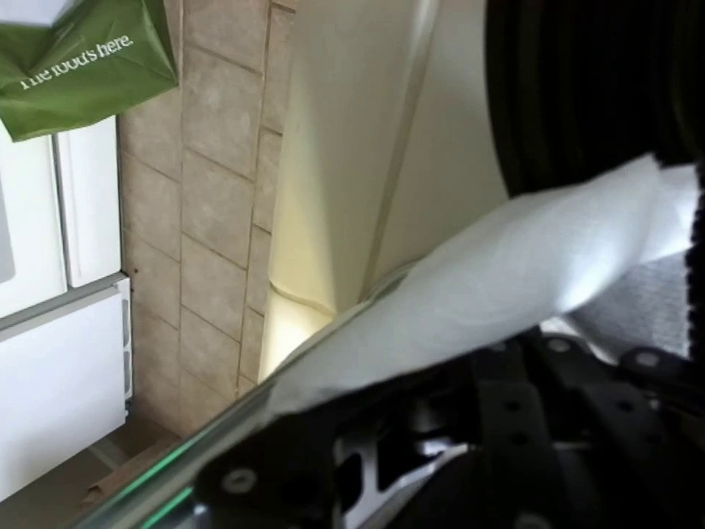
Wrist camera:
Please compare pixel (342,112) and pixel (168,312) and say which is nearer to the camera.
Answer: pixel (342,112)
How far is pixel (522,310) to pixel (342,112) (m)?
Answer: 0.11 m
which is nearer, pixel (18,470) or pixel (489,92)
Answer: pixel (489,92)
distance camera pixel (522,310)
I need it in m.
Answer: 0.13 m
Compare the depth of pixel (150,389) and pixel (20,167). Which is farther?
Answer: pixel (150,389)
